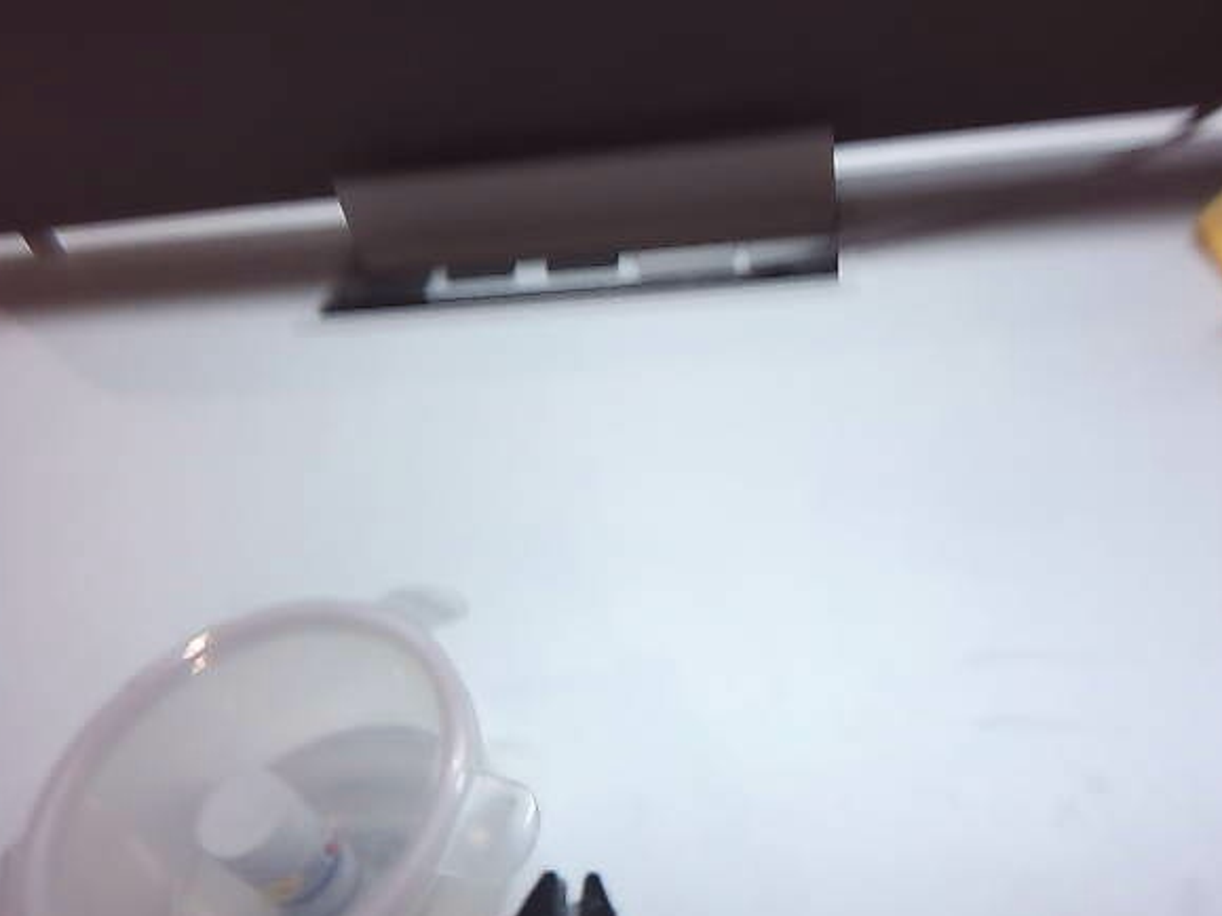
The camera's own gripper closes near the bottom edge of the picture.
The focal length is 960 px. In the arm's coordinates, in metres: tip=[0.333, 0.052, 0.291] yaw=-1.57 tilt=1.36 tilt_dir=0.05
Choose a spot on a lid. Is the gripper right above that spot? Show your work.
Lid: pixel (243, 826)
Going straight down, the gripper lands: below the picture
Error right in the picture: about -0.184 m
Error up in the picture: about 0.118 m
Picture right, in the arm's axes = (cos(yaw), sin(yaw)) = (cos(-1.57), sin(-1.57)) = (0.001, -1.000)
Picture up, in the arm's axes = (-sin(yaw), cos(yaw)) = (1.000, 0.001)
Move = error right * picture right + error up * picture up = -0.184 * (0.001, -1.000) + 0.118 * (1.000, 0.001) = (0.118, 0.184) m
New position = tip + move = (0.333, 0.052) + (0.118, 0.184) = (0.451, 0.236) m
Length of the move = sqrt(0.118^2 + 0.184^2) = 0.219 m
Lined up (within 0.02 m)? 0.219 >= 0.02, so no
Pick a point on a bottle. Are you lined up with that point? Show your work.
Bottle: pixel (279, 847)
Going straight down, the gripper lands: below the picture
Error right in the picture: about -0.174 m
Error up in the picture: about 0.114 m
Picture right, in the arm's axes = (cos(yaw), sin(yaw)) = (cos(-1.57), sin(-1.57)) = (0.001, -1.000)
Picture up, in the arm's axes = (-sin(yaw), cos(yaw)) = (1.000, 0.001)
Move = error right * picture right + error up * picture up = -0.174 * (0.001, -1.000) + 0.114 * (1.000, 0.001) = (0.114, 0.174) m
New position = tip + move = (0.333, 0.052) + (0.114, 0.174) = (0.447, 0.226) m
Length of the move = sqrt(0.114^2 + 0.174^2) = 0.208 m
Lined up (within 0.02 m)? 0.208 >= 0.02, so no
